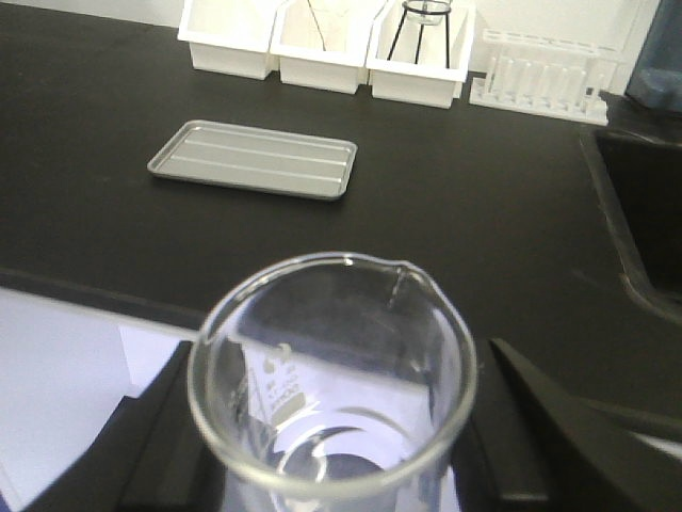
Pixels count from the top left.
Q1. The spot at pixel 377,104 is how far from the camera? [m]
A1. 0.853 metres

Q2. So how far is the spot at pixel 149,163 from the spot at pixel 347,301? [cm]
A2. 56.1 centimetres

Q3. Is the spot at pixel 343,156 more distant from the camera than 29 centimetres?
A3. yes

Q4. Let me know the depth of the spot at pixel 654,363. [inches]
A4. 17.5 inches

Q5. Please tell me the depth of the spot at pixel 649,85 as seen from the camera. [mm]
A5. 894 millimetres

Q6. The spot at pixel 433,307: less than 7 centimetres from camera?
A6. no

